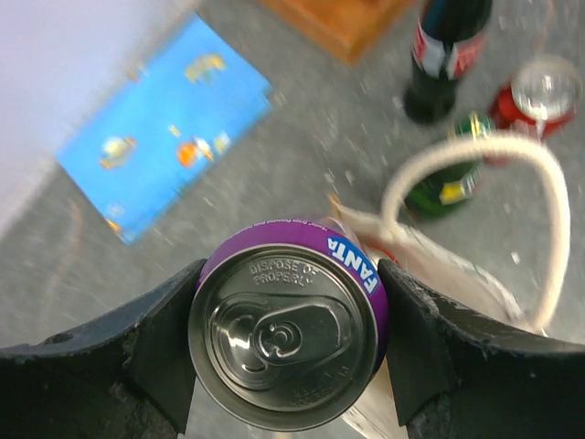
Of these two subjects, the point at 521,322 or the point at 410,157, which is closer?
the point at 521,322

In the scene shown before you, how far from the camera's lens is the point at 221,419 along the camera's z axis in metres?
0.41

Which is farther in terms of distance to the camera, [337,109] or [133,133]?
[133,133]

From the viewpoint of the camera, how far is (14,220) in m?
0.52

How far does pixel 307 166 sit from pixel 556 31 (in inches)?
13.22

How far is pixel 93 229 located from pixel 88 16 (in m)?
0.27

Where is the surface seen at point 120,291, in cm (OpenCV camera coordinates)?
(-23.3, 9.5, 46.3)

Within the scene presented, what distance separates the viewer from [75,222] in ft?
1.62

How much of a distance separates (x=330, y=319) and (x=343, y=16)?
479mm

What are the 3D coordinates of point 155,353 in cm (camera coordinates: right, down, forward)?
(-3.4, 3.2, 8.4)

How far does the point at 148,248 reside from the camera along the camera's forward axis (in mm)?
467

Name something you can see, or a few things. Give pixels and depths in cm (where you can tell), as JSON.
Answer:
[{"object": "rope handle", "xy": [559, 212]}, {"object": "purple Fanta can", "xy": [288, 334], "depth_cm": 9.9}]

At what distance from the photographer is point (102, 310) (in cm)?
46.3

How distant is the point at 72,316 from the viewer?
0.47 metres

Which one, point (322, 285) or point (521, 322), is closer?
point (322, 285)

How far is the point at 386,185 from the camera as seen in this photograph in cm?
42.5

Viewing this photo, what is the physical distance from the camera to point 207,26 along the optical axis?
50.4 centimetres

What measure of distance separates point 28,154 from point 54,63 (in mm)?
132
